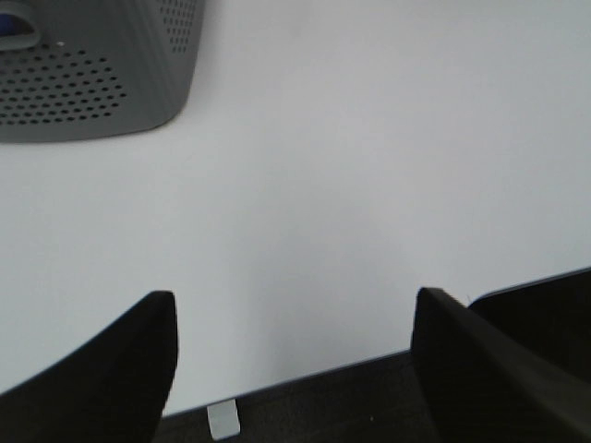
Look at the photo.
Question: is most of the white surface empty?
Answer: yes, mostly empty

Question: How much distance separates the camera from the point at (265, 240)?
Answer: 37.6 centimeters

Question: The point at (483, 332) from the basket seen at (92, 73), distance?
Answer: 34.1 centimeters

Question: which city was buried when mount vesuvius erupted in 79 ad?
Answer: the roman city of pompeii was buried, along with nearby towns like herculaneum.

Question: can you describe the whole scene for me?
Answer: the view looks down on a mostly bare white surface, with part of a grey plastic container with holes in the top left corner. two dark gripper fingers reach in from the bottom, and past the edge of the surface it's very dark.

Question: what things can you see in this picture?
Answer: a grey perforated basket, a white surface, two dark gripper fingers and a small pale rectangular piece near the bottom.

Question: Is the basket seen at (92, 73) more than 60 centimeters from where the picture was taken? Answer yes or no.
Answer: no

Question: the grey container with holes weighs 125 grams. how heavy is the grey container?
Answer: 125 grams

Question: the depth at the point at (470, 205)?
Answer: 38.2 centimeters

